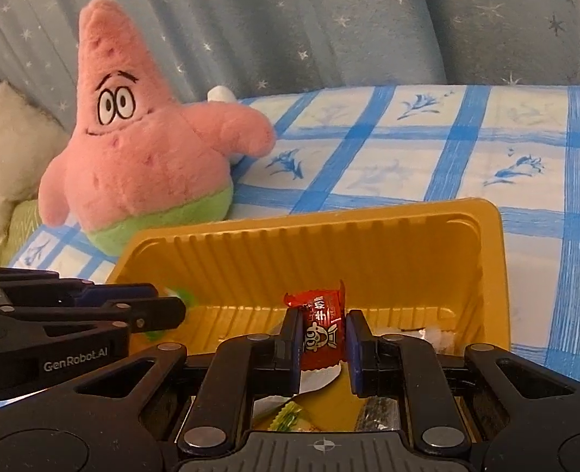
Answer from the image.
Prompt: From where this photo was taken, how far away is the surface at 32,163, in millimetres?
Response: 1061mm.

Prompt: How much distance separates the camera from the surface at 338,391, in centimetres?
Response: 23.1cm.

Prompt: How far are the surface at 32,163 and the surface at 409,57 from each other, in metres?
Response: 1.127m.

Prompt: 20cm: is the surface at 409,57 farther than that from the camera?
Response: Yep.

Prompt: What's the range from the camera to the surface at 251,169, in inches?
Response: 17.9in.

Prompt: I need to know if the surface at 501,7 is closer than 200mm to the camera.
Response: Nope.

